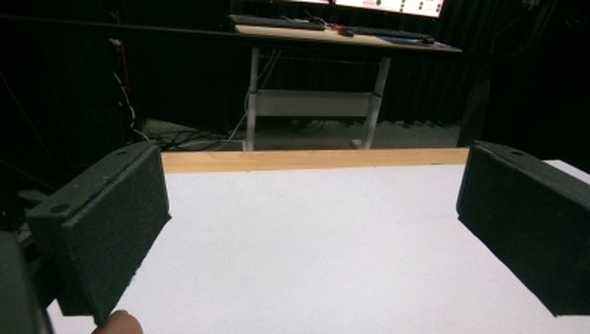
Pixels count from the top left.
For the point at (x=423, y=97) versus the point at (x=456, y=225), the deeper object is the point at (x=423, y=97).
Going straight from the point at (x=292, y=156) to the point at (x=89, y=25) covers 92.3 centimeters.
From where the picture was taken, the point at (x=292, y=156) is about 53.2 centimeters away.
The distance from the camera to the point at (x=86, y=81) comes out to 131.4 centimeters.
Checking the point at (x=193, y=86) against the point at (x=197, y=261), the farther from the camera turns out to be the point at (x=193, y=86).
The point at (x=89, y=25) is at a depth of 100.9 centimeters.
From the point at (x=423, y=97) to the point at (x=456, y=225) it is 270.3 centimeters.
